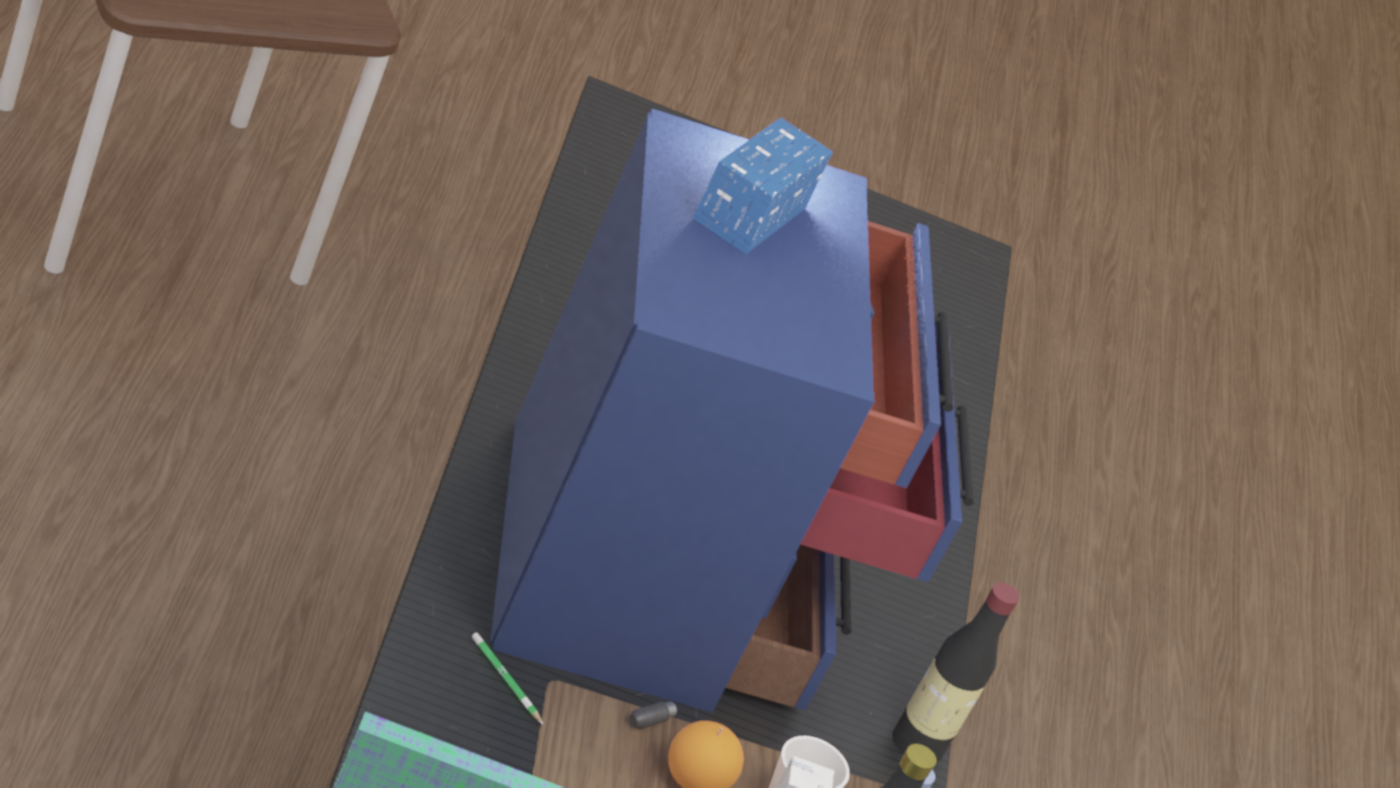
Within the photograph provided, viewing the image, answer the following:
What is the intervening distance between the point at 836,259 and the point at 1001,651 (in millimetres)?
1578

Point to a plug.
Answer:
(652, 714)

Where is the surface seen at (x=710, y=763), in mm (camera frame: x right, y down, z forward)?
(10, 367, 3011)

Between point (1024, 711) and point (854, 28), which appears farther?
point (854, 28)

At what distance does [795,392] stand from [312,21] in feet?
5.29

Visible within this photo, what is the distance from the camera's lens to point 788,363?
9.504 feet

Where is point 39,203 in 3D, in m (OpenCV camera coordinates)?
(-0.981, -0.283, 4.503)

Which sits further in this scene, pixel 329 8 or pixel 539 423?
pixel 329 8

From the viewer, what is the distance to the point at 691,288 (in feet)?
9.62

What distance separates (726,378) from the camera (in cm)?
288.5

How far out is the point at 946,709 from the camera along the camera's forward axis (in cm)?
316.3

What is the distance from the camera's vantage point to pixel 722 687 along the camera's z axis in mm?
3135

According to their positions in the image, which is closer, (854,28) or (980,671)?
(980,671)

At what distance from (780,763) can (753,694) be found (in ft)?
0.57

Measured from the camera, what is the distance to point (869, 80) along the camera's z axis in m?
5.65

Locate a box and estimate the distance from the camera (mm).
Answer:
(762, 185), 2973 mm

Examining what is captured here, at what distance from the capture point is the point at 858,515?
9.907ft

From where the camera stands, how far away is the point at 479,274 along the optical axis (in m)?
4.76

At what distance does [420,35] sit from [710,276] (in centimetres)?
236.4
